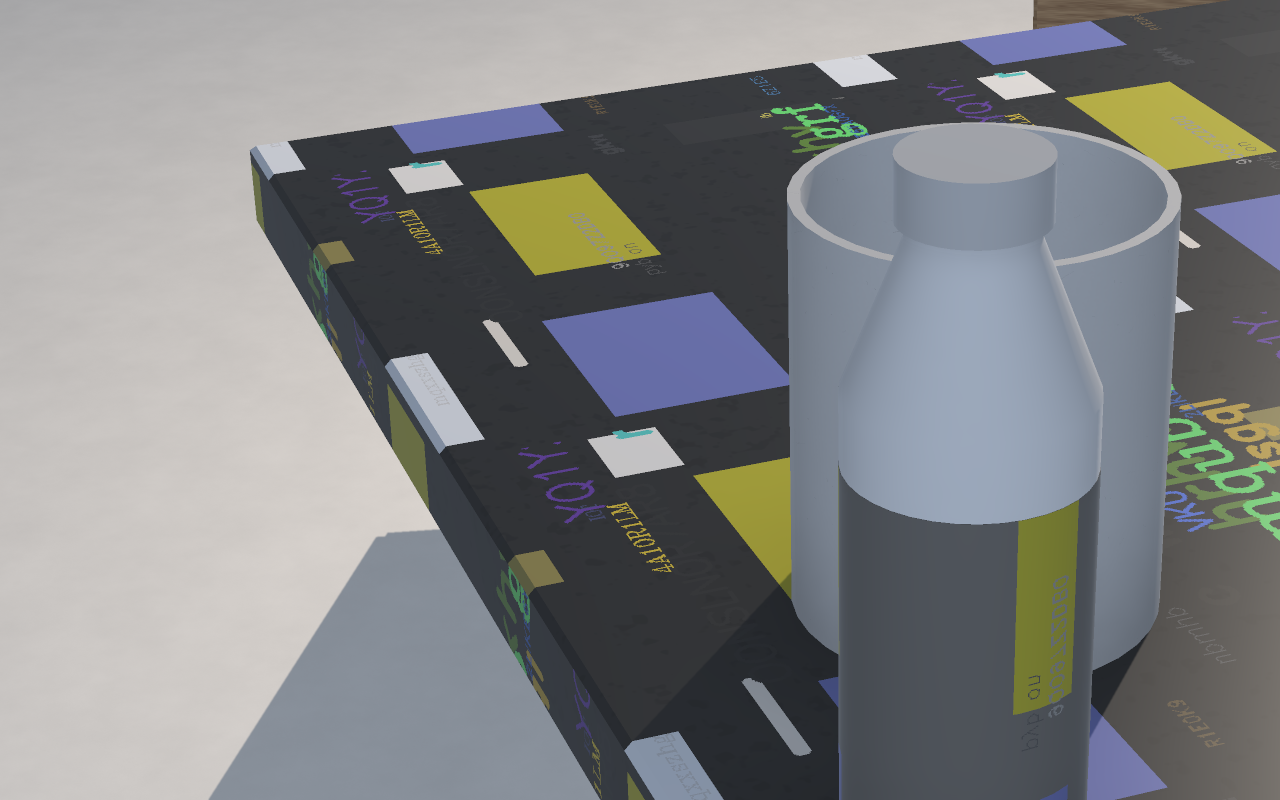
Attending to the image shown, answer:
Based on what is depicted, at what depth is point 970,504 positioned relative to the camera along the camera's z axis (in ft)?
1.731

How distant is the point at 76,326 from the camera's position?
2.481 metres

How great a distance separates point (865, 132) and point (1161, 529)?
0.329m

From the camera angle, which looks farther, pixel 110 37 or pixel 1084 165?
pixel 110 37

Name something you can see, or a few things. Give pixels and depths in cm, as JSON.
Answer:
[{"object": "bottle", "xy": [968, 491], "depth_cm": 52.7}]

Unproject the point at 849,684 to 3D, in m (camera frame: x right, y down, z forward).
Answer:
(0.041, 0.056, 0.564)

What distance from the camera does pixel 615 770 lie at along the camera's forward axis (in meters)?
0.650

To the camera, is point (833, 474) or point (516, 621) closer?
point (833, 474)

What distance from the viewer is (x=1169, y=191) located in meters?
0.644

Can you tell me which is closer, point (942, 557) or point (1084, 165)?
point (942, 557)

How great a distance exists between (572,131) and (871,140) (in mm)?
315

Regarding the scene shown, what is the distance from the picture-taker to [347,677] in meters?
1.948

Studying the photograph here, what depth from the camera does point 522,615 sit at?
0.712 meters

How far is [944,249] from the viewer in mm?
520

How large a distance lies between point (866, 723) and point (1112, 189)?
17.2 cm

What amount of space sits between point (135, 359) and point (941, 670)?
1.935 meters

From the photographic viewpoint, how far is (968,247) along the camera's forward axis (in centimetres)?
51.6

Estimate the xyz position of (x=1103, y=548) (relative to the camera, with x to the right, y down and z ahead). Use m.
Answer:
(0.105, 0.033, 0.646)
